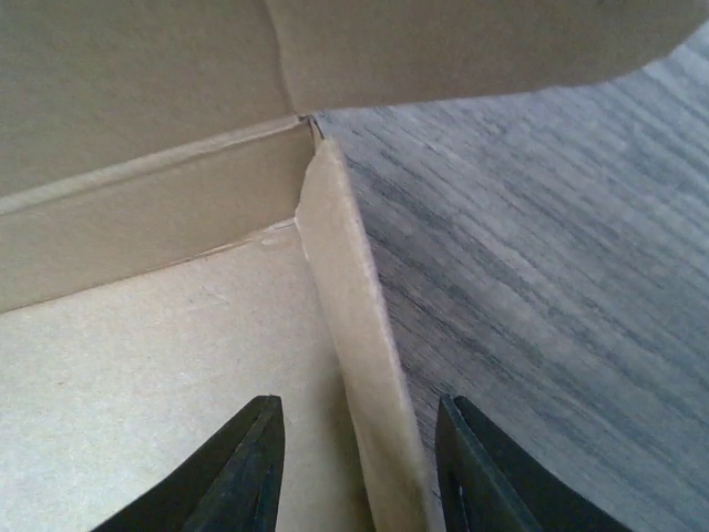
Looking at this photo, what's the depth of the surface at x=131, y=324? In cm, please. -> The camera is 12.1 centimetres from the surface at x=131, y=324.
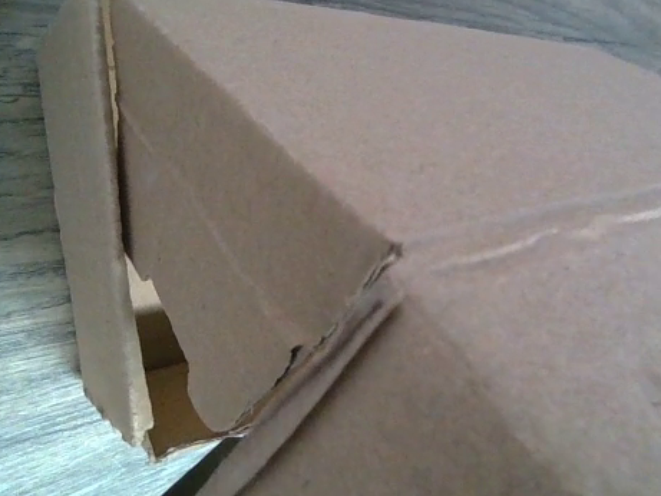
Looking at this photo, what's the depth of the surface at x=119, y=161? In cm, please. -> The camera is 11.3 centimetres from the surface at x=119, y=161.
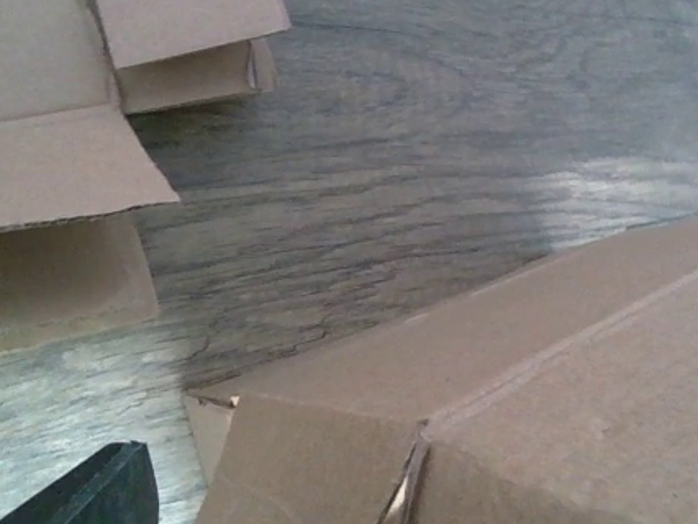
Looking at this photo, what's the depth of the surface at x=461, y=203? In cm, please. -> The camera is 28.0 centimetres from the surface at x=461, y=203.
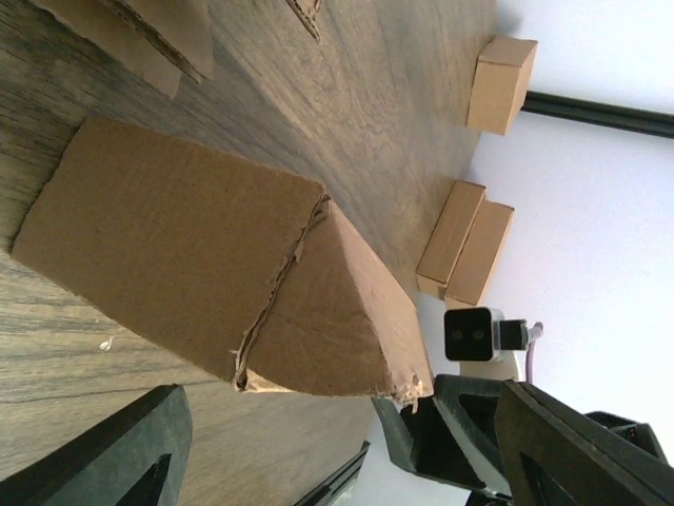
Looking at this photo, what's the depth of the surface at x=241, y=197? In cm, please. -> The camera is 10.6 centimetres from the surface at x=241, y=197.
